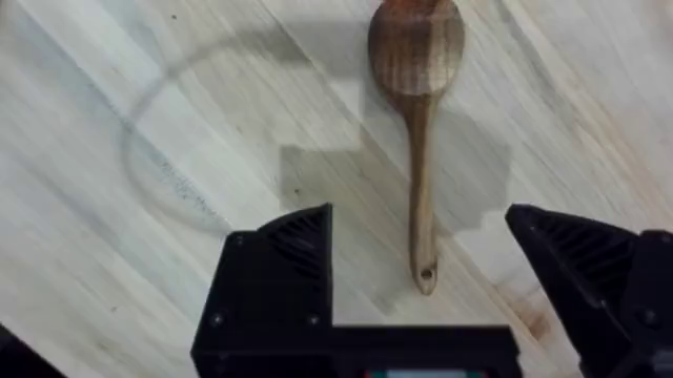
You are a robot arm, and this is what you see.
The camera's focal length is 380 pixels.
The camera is 31.1 centimetres above the work surface.
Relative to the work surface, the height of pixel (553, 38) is 0.0 centimetres.
